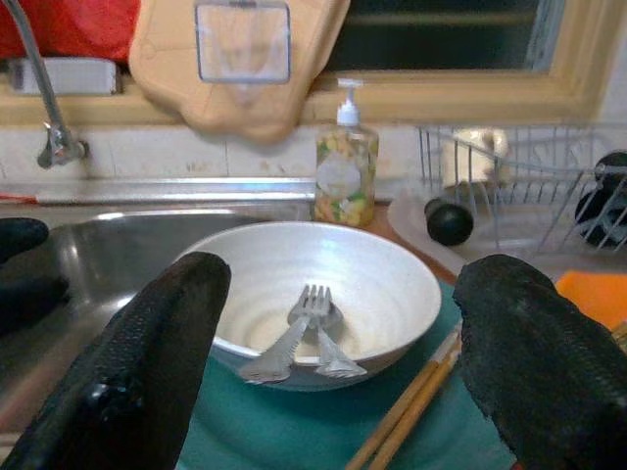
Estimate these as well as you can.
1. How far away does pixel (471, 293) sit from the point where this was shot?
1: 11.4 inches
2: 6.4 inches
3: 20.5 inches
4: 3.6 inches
4
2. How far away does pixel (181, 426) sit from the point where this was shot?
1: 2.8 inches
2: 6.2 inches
1
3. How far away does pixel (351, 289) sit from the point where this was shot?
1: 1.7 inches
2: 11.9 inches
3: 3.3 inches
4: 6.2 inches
2
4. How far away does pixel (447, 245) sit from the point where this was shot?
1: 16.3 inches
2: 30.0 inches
1
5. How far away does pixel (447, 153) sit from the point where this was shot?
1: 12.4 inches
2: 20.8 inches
2
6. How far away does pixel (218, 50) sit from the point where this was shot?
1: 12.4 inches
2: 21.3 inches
2
